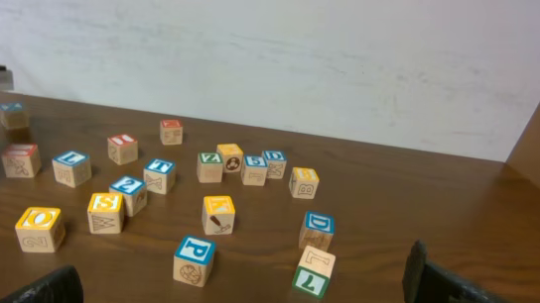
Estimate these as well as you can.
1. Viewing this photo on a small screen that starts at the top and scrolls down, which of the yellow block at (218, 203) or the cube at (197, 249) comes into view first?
the yellow block
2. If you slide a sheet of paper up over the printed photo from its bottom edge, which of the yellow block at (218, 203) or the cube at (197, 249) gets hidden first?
the cube
